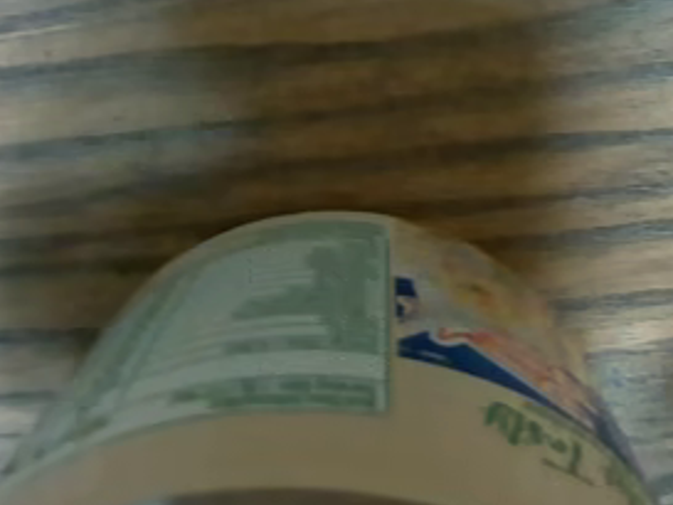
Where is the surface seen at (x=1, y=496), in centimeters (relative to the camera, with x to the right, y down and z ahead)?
(-2.7, 1.9, 6.6)

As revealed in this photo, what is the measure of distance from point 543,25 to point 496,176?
19mm

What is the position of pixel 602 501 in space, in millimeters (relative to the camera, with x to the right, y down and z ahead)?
(21, 20, 64)

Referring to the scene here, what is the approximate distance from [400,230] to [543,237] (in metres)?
0.019

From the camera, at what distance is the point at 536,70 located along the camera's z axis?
0.306ft

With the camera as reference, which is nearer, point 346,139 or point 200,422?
point 200,422

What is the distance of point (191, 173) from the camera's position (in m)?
0.099

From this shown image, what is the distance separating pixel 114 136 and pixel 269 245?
0.024 meters

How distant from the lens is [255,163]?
0.324 feet

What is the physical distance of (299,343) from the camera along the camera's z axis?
72mm

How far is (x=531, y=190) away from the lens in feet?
0.322

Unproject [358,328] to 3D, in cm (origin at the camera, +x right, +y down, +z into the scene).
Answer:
(0.2, 0.7, 7.5)

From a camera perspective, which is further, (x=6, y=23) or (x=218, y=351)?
(x=6, y=23)

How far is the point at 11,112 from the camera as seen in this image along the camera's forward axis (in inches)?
3.85

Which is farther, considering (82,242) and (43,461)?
(82,242)

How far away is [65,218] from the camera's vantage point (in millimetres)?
102

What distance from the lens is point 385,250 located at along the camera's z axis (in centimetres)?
9.1

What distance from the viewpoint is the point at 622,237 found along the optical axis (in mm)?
100

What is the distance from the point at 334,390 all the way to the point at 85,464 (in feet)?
0.065

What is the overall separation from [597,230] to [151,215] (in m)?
0.056

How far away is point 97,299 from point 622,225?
6.8 cm
